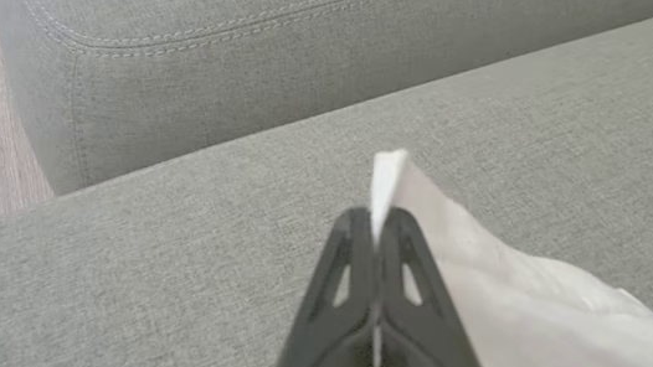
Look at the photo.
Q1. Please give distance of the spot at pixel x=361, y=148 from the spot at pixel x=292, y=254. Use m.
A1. 0.061

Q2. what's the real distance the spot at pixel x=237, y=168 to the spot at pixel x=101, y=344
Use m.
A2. 0.089

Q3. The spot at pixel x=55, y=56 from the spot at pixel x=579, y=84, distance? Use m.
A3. 0.298

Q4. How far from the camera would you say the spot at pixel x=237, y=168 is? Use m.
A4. 0.264

